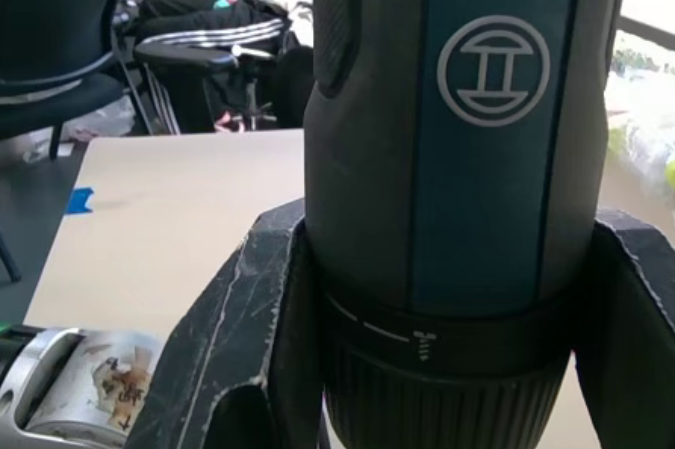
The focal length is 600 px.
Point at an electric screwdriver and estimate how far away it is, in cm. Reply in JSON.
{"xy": [466, 91], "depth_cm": 6.1}
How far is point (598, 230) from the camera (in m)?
0.079
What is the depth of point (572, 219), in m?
0.070
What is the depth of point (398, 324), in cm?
7.1
